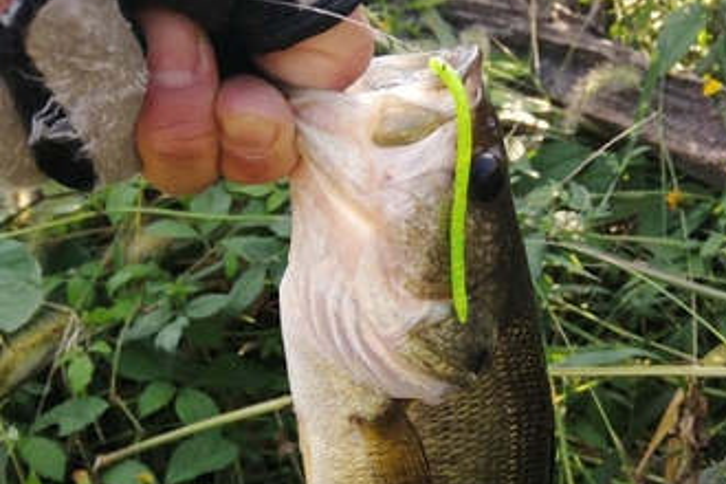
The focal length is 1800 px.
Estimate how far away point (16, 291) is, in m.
0.628
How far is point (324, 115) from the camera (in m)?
0.460
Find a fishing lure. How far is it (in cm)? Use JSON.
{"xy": [458, 181], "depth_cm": 46.2}
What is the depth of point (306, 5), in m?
0.434
